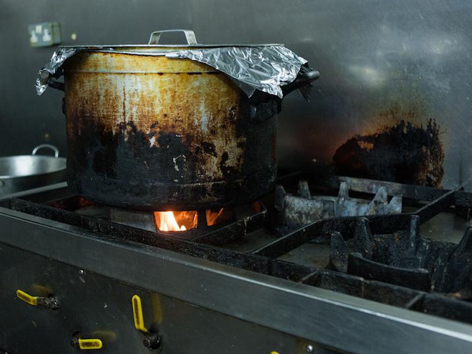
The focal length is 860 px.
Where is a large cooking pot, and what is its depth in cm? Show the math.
Position in the image: (167, 131)
Opposite edges: (65, 109), (274, 152)
Span in the image = sqrt((274 - 65)^2 + (152 - 109)^2) = 213 px
Actual span: about 43.6 cm
Depth = focal length * actual span / span in the image = 860 * 43.6 / 213 = 176.0 cm
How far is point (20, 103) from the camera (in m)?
3.226
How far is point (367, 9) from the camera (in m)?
2.078
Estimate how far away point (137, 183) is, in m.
1.753
